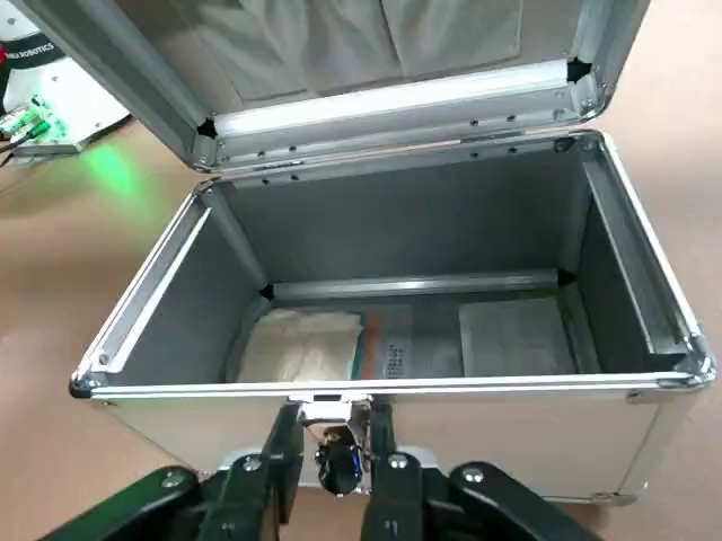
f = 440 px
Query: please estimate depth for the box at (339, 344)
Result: 311 mm.
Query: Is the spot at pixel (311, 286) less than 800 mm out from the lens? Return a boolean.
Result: True
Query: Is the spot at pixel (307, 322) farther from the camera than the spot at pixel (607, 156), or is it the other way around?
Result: The spot at pixel (307, 322).
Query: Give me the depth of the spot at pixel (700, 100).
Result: 414 mm.
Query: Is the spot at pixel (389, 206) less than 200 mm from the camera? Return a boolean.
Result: False
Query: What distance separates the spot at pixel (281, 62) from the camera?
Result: 269 mm.
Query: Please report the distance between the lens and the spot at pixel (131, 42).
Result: 242 mm.
